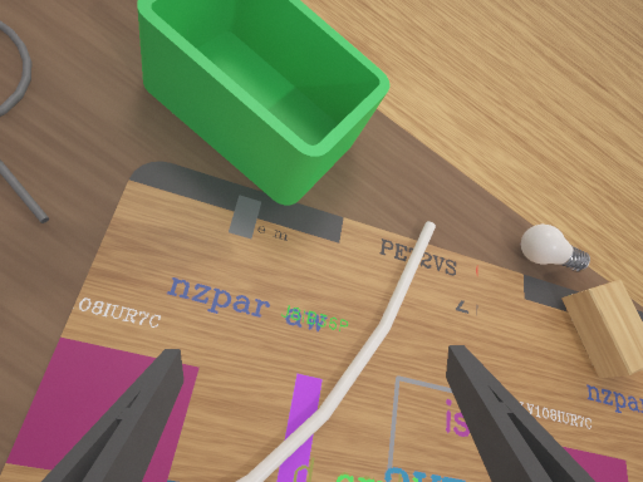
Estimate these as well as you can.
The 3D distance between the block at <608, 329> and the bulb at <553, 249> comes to 5.3 cm.
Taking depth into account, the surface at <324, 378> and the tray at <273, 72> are 17.9 cm apart.
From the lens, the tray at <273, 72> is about 26.0 cm away.
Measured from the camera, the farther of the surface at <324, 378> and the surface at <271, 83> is the surface at <271, 83>.
